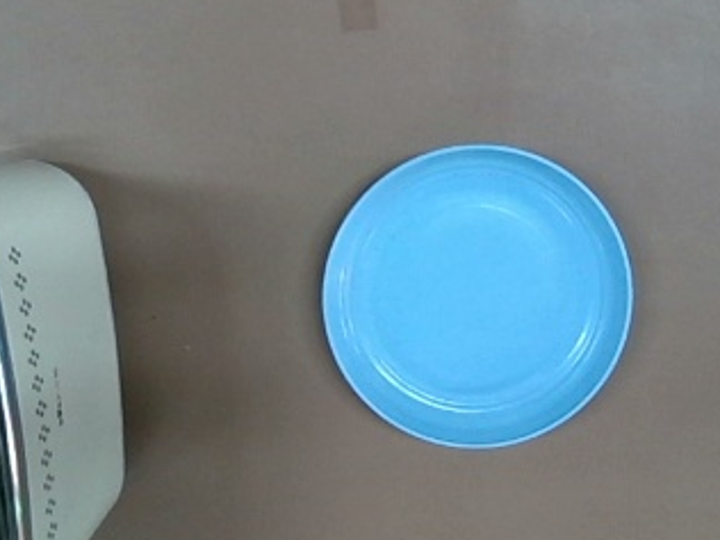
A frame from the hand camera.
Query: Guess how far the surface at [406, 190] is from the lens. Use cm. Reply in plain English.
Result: The depth is 56.4 centimeters.
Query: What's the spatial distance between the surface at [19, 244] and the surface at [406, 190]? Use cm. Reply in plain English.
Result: Close to 23.6 centimeters.
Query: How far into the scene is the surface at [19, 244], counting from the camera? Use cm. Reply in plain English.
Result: Somewhere near 44.6 centimeters.
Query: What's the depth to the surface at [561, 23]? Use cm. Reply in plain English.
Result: Around 55.9 centimeters.
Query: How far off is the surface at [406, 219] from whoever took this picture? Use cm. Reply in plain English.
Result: It's 57.3 centimeters away.
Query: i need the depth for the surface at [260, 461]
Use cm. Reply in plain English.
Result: Roughly 61.2 centimeters.
